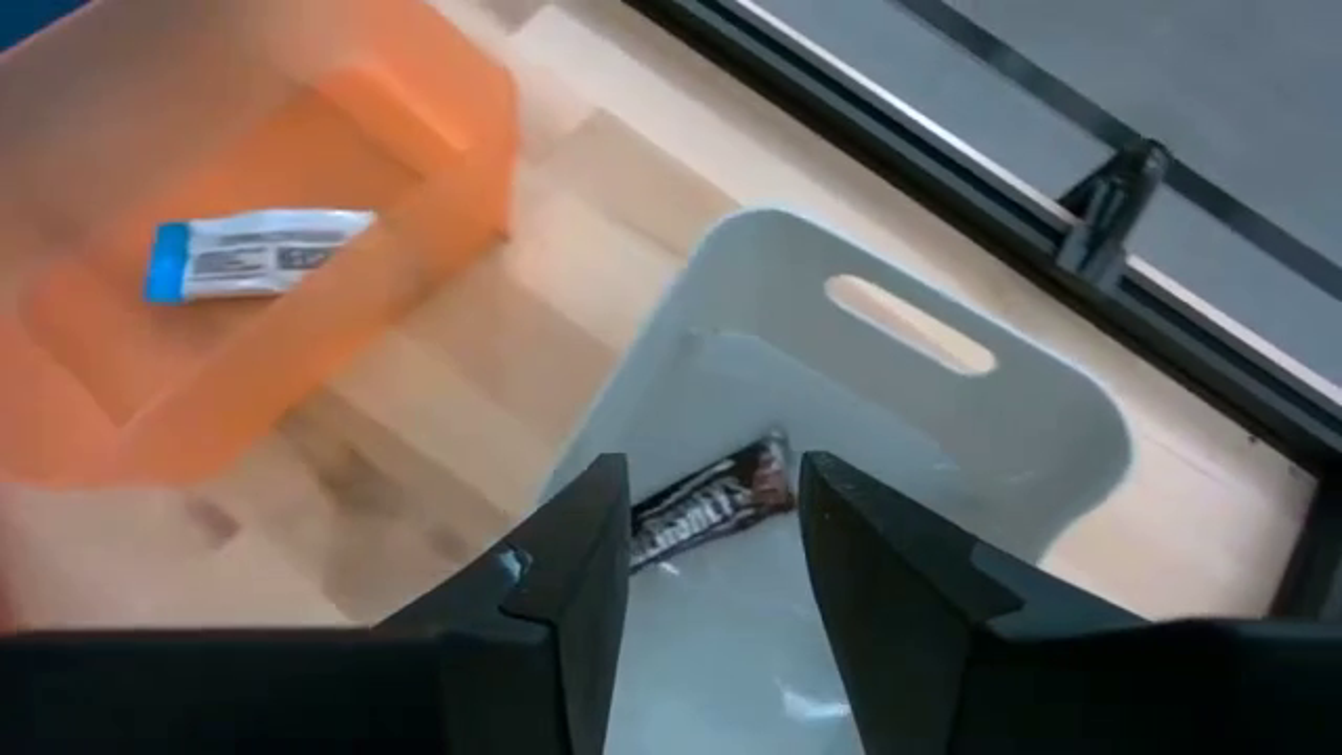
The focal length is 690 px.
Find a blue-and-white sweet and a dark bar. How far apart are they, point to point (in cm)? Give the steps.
Blue-and-white sweet: at (258, 250), depth ≈ 24.8 cm
Dark bar: at (709, 504), depth ≈ 23.7 cm
Offset in the image plane ≈ 18.8 cm
Depth offset = 24.8 − 23.7 = 1.1 cm
Straight-line distance = √(offset in the image plane² + depth offset²) = √(18.8² + 1.1²) = 18.8 cm
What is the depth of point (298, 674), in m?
0.03
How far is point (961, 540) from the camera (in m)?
0.07
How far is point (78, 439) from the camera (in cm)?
24.0
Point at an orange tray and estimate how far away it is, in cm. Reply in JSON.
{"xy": [420, 126], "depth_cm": 29.0}
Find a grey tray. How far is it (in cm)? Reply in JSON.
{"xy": [1007, 454], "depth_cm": 22.4}
